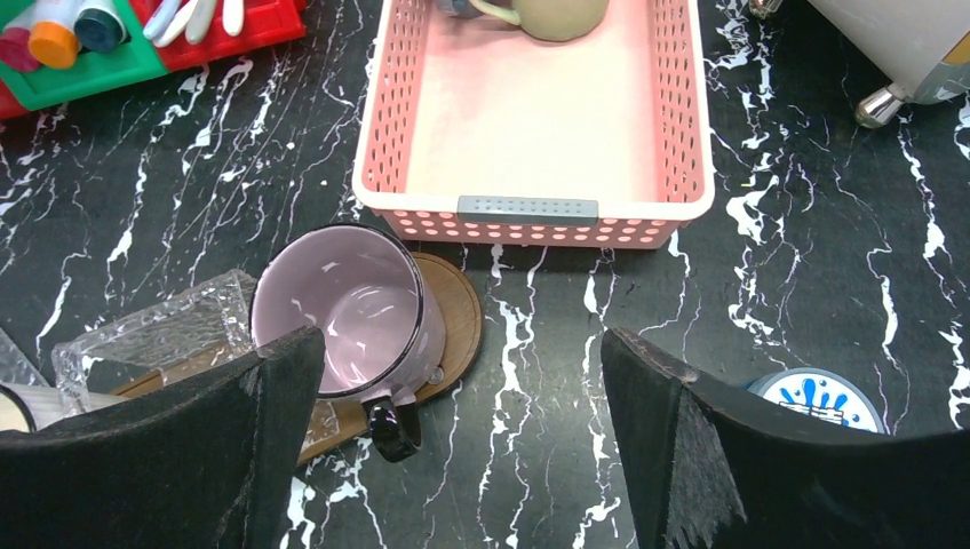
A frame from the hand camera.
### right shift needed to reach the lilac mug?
No.

